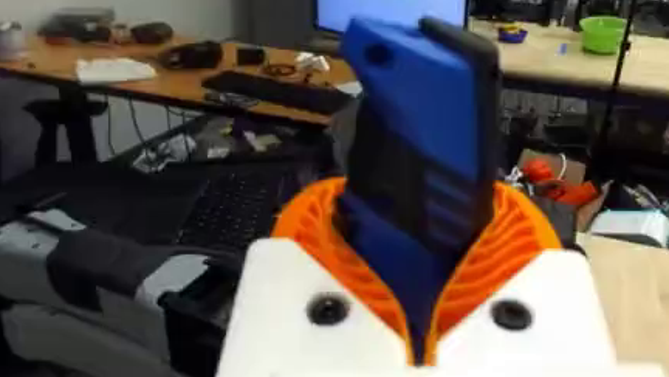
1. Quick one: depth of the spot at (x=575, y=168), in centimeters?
About 129.6 cm.
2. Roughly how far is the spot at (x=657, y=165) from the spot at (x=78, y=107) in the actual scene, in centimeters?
About 241.4 cm.
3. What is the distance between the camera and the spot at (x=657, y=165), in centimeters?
About 242.2 cm.
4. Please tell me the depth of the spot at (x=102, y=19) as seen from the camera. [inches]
About 106.3 in.
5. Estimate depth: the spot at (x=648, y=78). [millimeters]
About 2377 mm.
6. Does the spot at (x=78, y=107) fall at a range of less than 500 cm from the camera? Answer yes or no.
Yes.
